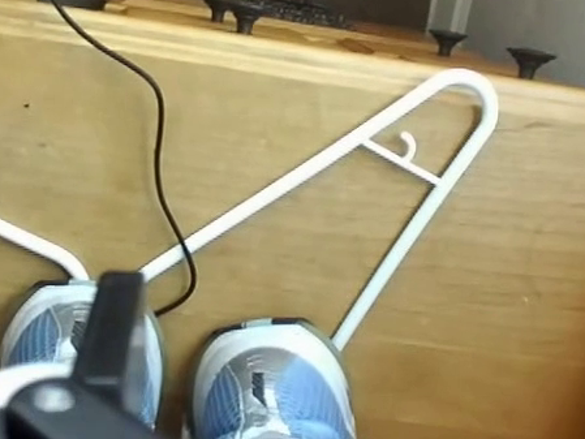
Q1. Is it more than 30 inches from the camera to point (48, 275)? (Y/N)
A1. N

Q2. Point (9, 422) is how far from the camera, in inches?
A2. 4.3 inches

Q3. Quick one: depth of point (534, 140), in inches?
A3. 20.2 inches

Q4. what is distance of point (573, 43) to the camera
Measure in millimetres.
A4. 882 millimetres

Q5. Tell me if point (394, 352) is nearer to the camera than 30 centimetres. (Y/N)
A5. N

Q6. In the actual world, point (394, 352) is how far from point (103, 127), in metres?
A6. 0.202 metres

